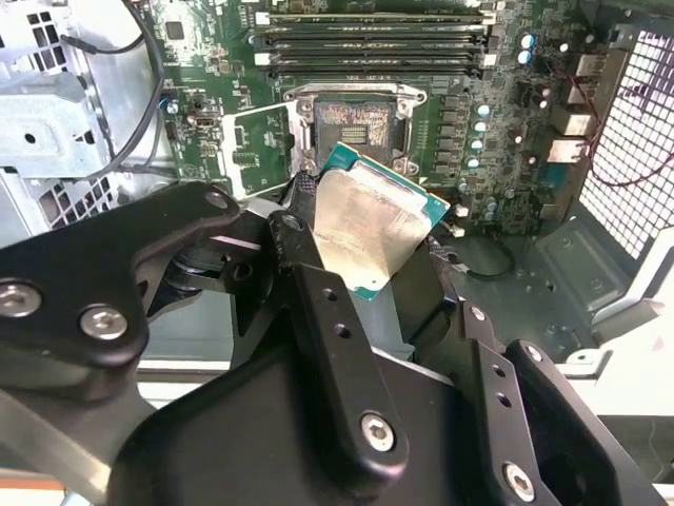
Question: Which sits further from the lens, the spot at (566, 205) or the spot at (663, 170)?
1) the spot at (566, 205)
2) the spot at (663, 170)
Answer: 1

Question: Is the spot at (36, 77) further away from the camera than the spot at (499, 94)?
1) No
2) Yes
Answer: 1

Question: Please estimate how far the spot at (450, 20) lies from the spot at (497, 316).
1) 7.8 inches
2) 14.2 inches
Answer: 1

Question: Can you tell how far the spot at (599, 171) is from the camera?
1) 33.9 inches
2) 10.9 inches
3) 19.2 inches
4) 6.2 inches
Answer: 2

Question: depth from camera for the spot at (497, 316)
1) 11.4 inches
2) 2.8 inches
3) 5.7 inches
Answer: 1

